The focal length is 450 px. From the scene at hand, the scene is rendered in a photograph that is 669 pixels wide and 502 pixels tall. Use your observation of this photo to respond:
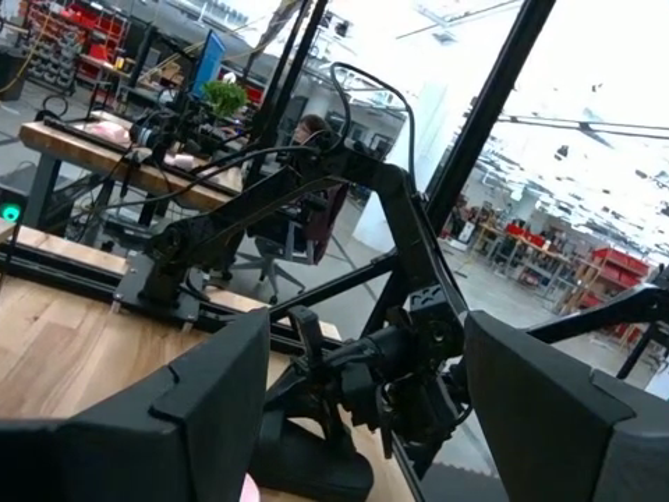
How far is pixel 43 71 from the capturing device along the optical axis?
4.56m

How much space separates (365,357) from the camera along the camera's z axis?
1.578 feet

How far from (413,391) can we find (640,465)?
0.45 meters

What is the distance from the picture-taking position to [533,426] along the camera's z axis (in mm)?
74

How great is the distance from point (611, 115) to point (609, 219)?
1.13 meters

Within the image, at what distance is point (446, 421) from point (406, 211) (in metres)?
0.24

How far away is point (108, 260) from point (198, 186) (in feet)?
3.21

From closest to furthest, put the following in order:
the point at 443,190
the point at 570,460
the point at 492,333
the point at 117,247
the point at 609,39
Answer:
the point at 570,460
the point at 492,333
the point at 443,190
the point at 117,247
the point at 609,39

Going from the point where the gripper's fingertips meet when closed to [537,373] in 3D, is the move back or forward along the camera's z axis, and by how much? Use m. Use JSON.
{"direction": "back", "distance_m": 0.036}

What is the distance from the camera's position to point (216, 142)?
1917 mm

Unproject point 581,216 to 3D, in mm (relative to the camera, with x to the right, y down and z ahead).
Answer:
(2807, -387, 5108)

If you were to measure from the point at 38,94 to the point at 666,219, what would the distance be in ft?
22.76

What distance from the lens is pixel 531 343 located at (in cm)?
8.2

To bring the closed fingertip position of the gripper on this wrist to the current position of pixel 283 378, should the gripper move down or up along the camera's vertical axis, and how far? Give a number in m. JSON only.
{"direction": "down", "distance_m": 0.128}

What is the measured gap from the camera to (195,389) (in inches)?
2.64

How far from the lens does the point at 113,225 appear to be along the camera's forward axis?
2.60 m

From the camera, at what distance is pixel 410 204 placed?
55.2 cm

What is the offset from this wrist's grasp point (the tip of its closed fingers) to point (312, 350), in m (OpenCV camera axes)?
(-0.034, 0.091, 0.391)

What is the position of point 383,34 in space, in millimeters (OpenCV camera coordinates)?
(564, -2470, 5149)

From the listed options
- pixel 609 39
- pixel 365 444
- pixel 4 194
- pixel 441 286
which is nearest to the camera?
pixel 441 286

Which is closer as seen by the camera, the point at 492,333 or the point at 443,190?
the point at 492,333

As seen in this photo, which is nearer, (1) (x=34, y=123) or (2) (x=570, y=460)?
(2) (x=570, y=460)

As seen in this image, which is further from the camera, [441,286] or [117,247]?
[117,247]

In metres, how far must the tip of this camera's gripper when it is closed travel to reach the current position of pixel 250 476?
0.39

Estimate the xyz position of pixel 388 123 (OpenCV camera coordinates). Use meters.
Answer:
(0.587, -1.396, 4.959)

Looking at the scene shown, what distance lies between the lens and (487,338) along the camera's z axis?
0.293 ft

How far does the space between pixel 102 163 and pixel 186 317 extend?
1.16 meters
